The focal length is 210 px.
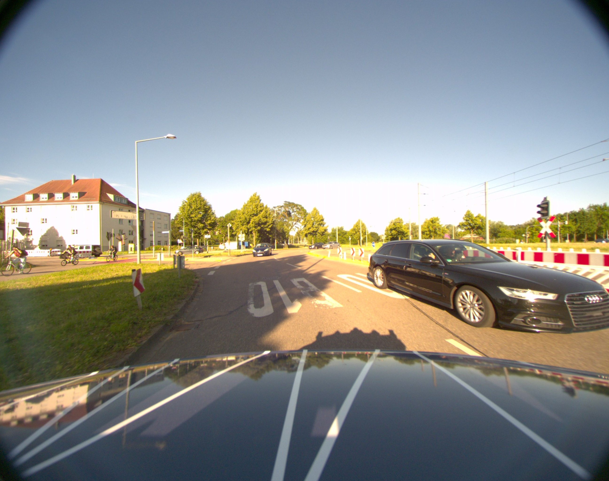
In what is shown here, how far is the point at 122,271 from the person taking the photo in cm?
1249

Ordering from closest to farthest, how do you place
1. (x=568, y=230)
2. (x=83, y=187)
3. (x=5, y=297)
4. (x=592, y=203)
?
1. (x=5, y=297)
2. (x=83, y=187)
3. (x=568, y=230)
4. (x=592, y=203)

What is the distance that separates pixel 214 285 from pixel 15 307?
4.99 metres

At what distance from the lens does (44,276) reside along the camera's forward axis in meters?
12.6

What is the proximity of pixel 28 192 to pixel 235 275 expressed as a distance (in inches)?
3076

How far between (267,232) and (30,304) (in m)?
42.6

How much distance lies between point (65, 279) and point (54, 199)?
62.7m

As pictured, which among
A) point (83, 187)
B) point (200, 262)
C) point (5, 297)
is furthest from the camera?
point (83, 187)

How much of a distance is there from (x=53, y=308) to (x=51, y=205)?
6976 cm

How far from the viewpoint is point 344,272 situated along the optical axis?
10427 millimetres

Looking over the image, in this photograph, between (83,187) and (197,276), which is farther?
(83,187)

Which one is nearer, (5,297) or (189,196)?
(5,297)

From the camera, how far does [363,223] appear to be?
249ft

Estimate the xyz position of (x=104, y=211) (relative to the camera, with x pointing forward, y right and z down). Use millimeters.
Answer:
(49831, -46975, -7345)

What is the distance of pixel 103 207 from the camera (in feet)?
164

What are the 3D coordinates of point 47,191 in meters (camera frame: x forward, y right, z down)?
(52.43, -63.21, -12.53)

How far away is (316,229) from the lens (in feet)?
195

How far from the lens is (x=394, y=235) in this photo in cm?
7700

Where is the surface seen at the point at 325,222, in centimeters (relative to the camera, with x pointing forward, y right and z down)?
(6135, 566, -583)

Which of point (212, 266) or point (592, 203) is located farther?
point (592, 203)

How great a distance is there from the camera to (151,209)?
63.9 meters

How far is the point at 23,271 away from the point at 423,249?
20.9m

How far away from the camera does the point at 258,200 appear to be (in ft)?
149
